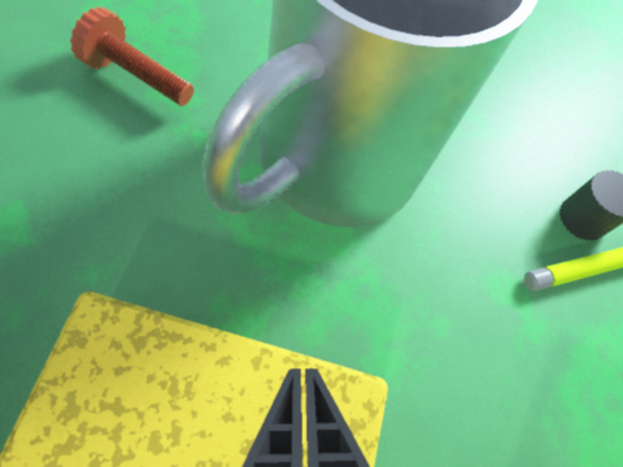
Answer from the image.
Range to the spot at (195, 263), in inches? The camera is 7.3 in from the spot at (195, 263).
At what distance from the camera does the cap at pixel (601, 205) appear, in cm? The camera is 19.7 cm from the cap at pixel (601, 205).
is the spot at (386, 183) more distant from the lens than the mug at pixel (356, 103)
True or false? True
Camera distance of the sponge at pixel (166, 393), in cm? Roughly 13.9 cm.
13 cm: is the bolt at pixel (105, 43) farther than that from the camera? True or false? True
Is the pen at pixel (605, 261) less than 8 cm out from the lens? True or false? False
